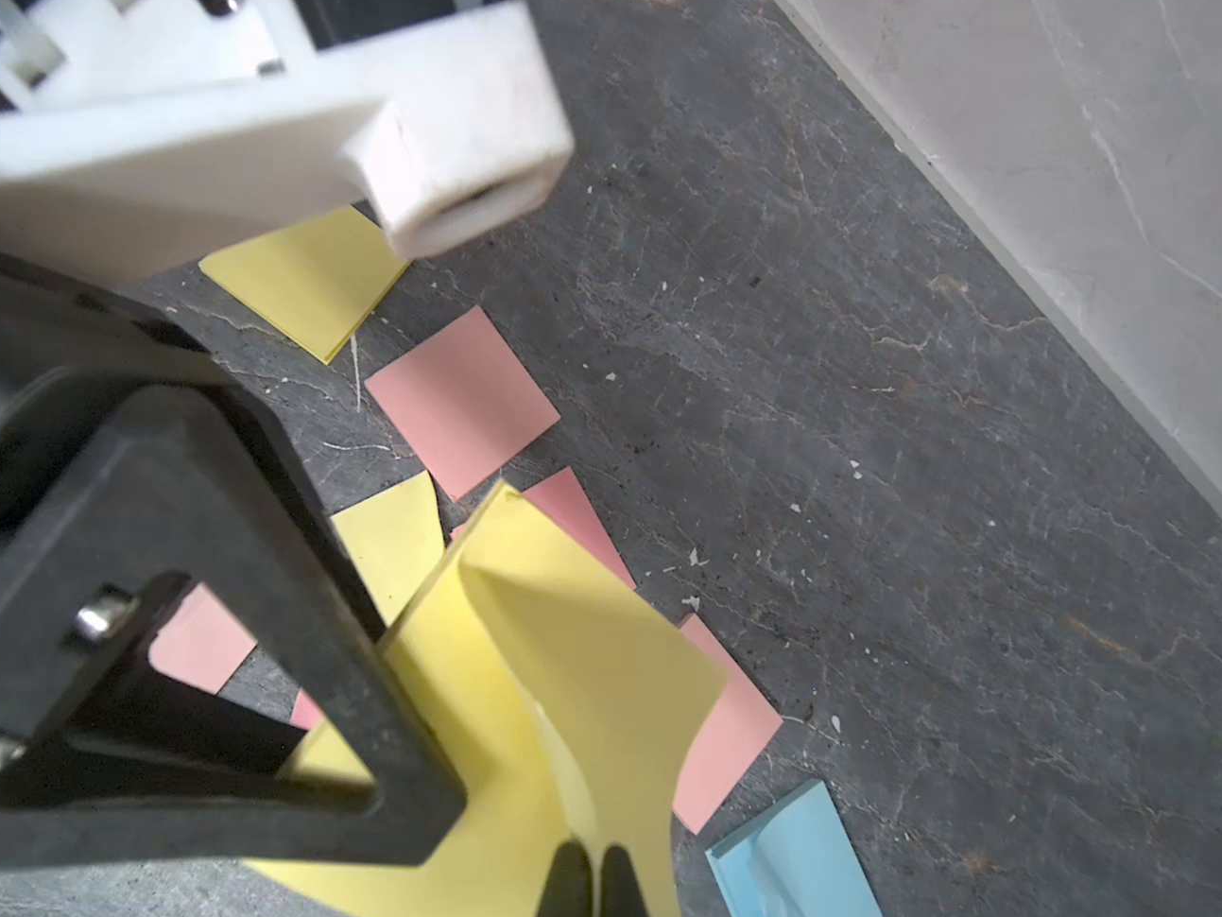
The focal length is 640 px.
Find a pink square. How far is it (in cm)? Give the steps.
Pixel: (456, 393)
Endpoints: (421, 344), (508, 461)
Apparent size = √((508 − 421)² + (461 − 344)²) = 146 px
Physical size ≈ 7.5 cm
Distance from the camera = focal length × physical size ÷ apparent size = 640 × 7.5 ÷ 146 = 32.9 cm
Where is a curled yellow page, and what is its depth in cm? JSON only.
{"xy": [500, 610], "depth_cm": 11.4}
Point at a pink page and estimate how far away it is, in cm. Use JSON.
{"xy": [740, 728], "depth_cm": 35.3}
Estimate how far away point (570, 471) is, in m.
0.356
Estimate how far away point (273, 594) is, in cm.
8.4
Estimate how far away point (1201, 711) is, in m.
0.461
